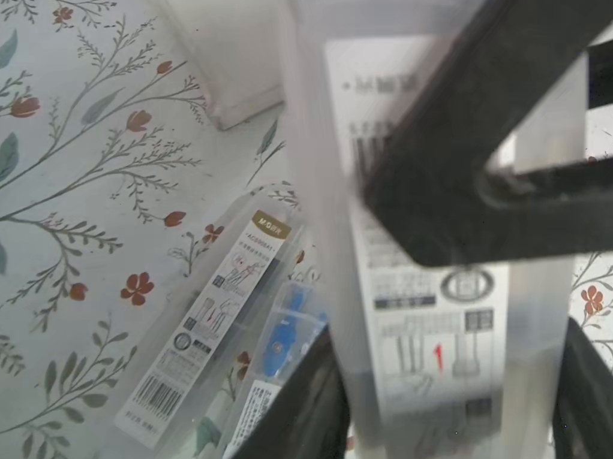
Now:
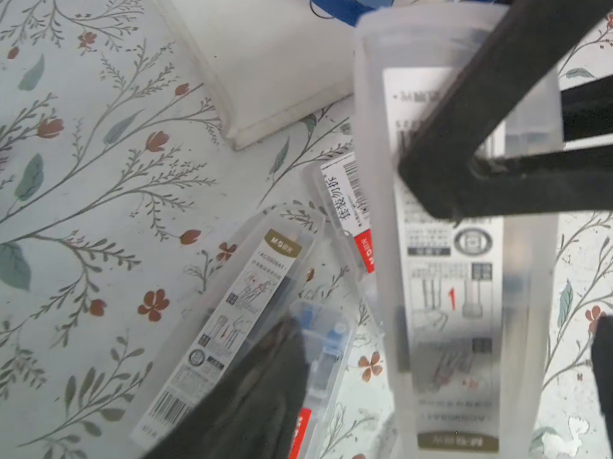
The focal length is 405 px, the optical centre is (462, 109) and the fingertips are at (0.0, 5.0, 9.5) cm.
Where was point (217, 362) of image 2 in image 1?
[203, 346]
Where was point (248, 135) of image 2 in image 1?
[234, 114]
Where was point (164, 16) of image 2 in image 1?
out of view
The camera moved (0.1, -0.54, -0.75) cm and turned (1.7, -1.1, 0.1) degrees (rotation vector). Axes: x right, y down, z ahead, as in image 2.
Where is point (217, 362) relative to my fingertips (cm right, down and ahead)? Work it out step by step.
Same point in image 1: (203, 346)
Lens distortion: small
With the camera's turn undone = (203, 346) rotated by (-1.7, 1.1, -0.1) degrees = (210, 360)
Disparity in x = 210 − 217 = -7 px, too small to triangulate
Estimated depth ≈ 23.1 cm
Right of the camera ≈ -14.0 cm
Down from the camera ≈ 13.6 cm
From the fingertips = (right, down, depth) − fingertips = (-14.0, 13.6, 23.1) − (0.0, 5.0, 9.5) = (-14.0, 8.6, 13.6) cm
Would the fingertips close on that exact spot? no
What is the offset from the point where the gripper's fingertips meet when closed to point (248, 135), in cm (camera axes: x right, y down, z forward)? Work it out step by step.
Same point in image 1: (234, 114)
Lens distortion: small
With the camera's turn undone = (234, 114) rotated by (-1.7, 1.1, -0.1) degrees = (244, 126)
Disparity in y = 126 − 135 = -9 px, too small to triangulate
Estimated depth ≈ 28.3 cm
Right of the camera = (x − centre x) × depth / focal length = (248 − 462) × 28.3 / 405 = -15.0 cm
Down from the camera = (y − centre y) × depth / focal length = (135 − 109) × 28.3 / 405 = 1.8 cm
From the fingertips = (right, down, depth) − fingertips = (-15.0, 1.8, 28.3) − (0.0, 5.0, 9.5) = (-15.0, -3.2, 18.8) cm
Would the fingertips close on that exact spot? no
